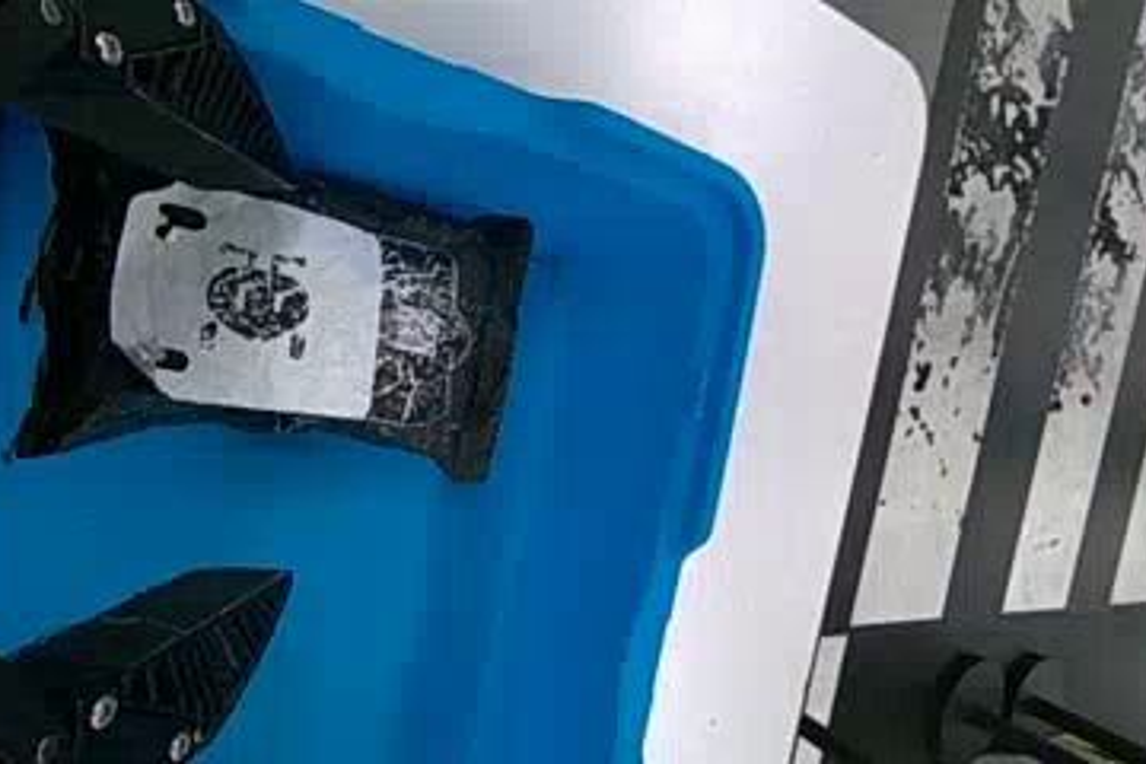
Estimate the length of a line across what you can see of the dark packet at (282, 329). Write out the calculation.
Actual size ≈ 12.8 cm
Endpoints: (28, 292), (510, 363)
Size in pixels = √((510 - 28)² + (363 - 292)²) = 487 px
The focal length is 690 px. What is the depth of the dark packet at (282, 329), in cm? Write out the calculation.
Distance = focal length · actual size / size in pixels = 690 · 12.8 / 487 = 18.1 cm
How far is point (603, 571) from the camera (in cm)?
23.4
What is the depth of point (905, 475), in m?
1.694
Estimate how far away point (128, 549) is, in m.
0.204
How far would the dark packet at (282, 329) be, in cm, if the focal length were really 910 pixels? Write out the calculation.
Distance = focal length · actual size / size in pixels = 910 · 12.8 / 487 = 23.9 cm
